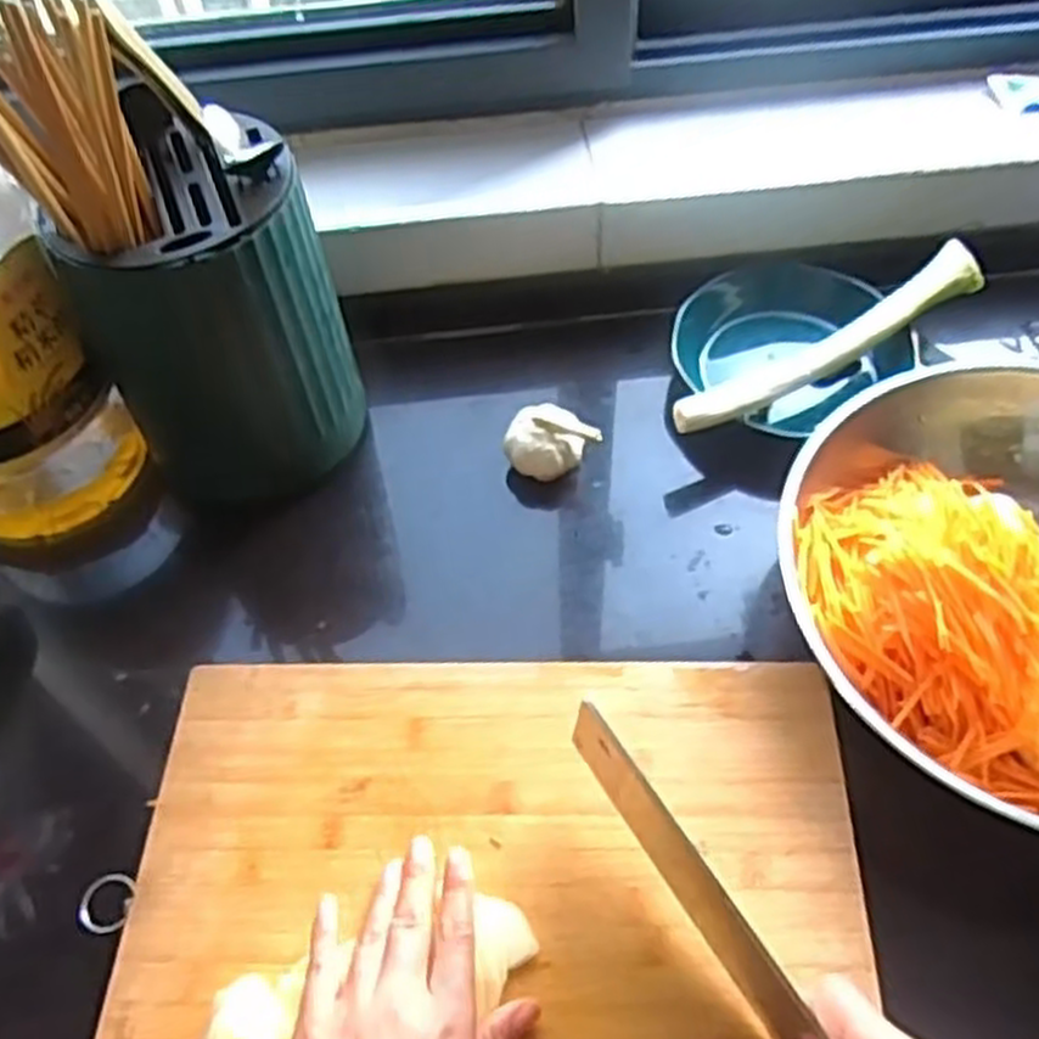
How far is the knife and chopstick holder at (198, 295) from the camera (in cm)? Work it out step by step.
Opposite edges: (128, 78), (260, 499)
Actual span ≈ 28.0 cm
Span in pixels = √((260 − 128)² + (499 − 78)²) = 441 px
Focal length ≈ 960 px
Depth = focal length × actual span ÷ span in pixels = 960 × 28.0 ÷ 441 = 61.0 cm
